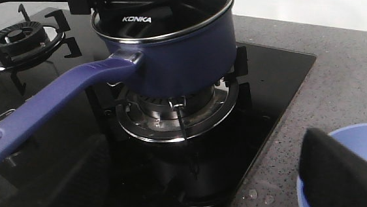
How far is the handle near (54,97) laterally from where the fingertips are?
left: 12.3 cm
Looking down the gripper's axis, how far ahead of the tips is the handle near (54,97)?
14.1 cm
